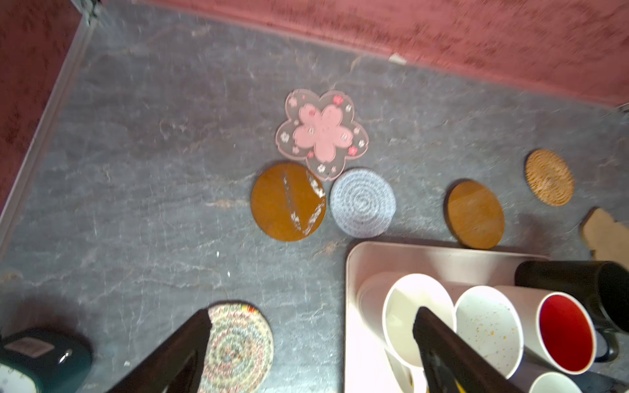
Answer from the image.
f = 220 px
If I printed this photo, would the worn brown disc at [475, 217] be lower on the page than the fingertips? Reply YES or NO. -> NO
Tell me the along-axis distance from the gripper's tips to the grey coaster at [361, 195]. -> 25.2 centimeters
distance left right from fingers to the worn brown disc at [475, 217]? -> right 27.5 centimeters
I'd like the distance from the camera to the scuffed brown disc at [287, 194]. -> 32.3 centimeters
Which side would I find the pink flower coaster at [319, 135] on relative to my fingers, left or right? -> right
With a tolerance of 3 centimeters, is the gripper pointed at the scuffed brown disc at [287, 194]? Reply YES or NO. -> NO
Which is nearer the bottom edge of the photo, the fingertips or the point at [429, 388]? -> the point at [429, 388]
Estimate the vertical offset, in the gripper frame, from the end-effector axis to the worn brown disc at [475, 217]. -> down 11.1 centimeters
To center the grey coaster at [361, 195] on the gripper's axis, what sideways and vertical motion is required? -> right 7.9 centimeters, then down 7.2 centimeters
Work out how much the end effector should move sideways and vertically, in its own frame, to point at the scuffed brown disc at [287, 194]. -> left 3.6 centimeters, then down 5.7 centimeters
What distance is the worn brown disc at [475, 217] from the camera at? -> 37.1 centimeters
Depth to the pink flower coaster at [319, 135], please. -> 36.5 centimeters
